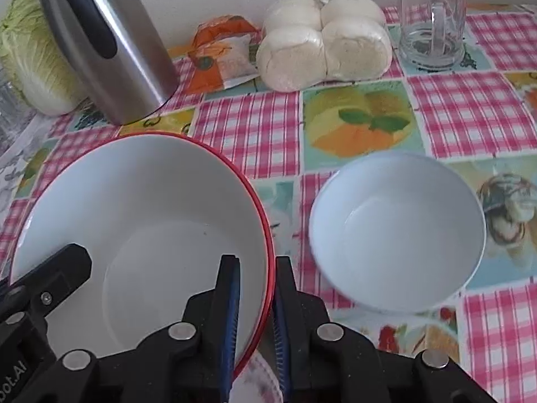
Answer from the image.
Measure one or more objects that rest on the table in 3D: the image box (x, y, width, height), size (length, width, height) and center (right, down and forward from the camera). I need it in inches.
white bowl: [309, 151, 177, 161], [4.5, 4.1, 2.0], [3.6, 1.0, 9.0] in

